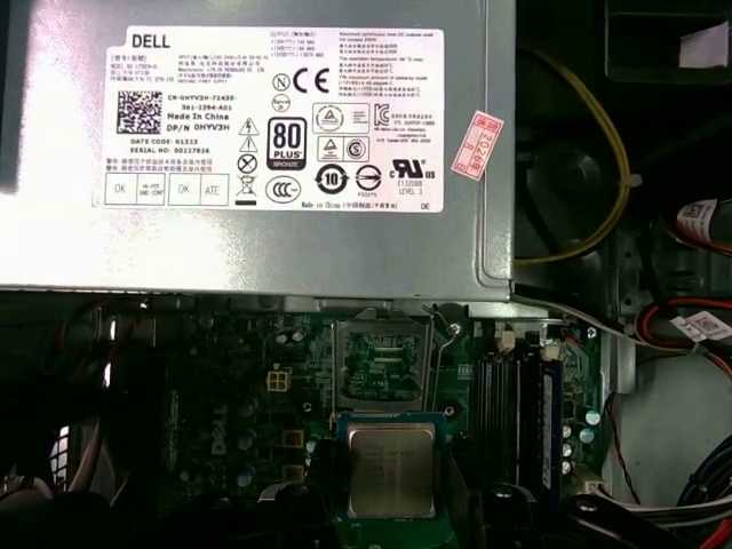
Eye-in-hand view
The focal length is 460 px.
the open socket at 383,364 distance to camera: 9 in
pixel 326,307 distance to camera: 10 in
pixel 49,168 distance to camera: 4 in
